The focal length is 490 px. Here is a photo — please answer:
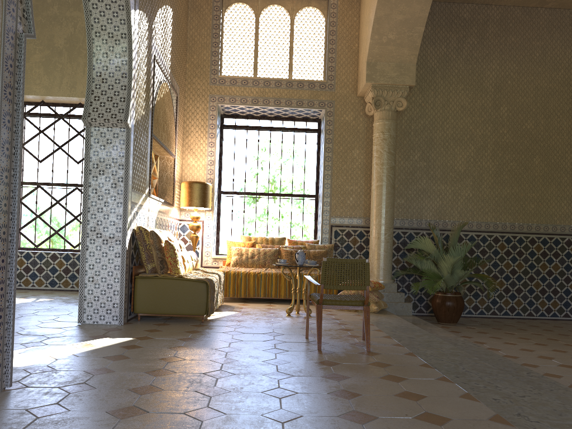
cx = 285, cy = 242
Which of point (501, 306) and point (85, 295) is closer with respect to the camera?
point (85, 295)

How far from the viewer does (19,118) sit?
432 cm

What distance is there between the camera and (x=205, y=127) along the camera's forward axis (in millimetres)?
12838

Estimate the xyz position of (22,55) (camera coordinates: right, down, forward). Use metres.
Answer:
(-2.31, -1.64, 4.33)

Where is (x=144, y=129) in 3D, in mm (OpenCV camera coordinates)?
(-2517, -2014, 8828)

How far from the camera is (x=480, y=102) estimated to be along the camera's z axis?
43.2 ft

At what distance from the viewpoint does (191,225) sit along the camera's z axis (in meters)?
11.9

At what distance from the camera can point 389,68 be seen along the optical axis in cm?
1193

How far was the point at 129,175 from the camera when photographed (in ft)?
25.5

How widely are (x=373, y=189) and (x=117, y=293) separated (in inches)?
272

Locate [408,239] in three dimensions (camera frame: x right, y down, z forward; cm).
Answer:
(322, -7, 1304)

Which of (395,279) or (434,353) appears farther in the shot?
(395,279)

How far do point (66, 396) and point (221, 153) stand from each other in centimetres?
1036

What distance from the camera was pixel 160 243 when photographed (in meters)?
8.41

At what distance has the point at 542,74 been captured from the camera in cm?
1324

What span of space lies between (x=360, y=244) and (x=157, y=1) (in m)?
7.31

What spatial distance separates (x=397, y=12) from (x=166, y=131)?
5815 mm

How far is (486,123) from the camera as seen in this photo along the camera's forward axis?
43.1 ft

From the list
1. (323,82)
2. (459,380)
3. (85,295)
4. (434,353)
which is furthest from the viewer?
(323,82)

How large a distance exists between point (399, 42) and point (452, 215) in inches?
181

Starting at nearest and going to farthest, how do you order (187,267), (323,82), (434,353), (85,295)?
1. (434,353)
2. (85,295)
3. (187,267)
4. (323,82)

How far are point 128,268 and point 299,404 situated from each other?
4.82 metres

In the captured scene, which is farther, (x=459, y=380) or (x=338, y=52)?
(x=338, y=52)
